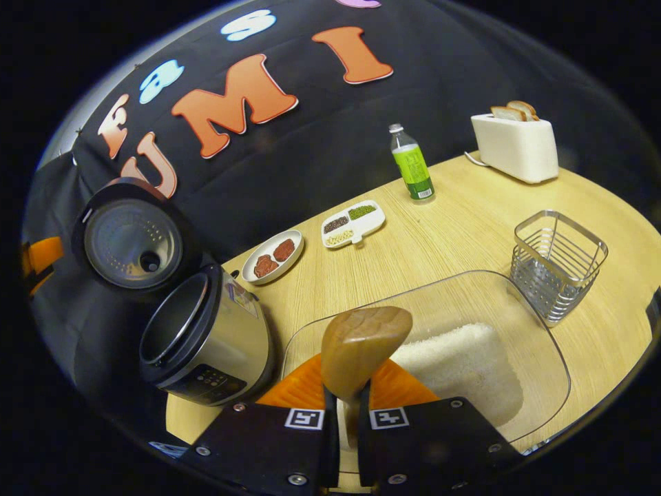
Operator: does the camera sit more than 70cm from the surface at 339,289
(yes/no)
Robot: no
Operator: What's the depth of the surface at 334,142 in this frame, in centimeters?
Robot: 59.2cm
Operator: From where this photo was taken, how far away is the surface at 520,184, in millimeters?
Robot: 329mm
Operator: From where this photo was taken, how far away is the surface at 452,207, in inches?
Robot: 15.6in
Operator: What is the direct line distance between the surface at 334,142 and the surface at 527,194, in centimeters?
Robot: 53.6cm
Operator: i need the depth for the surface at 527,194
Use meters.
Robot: 0.296m
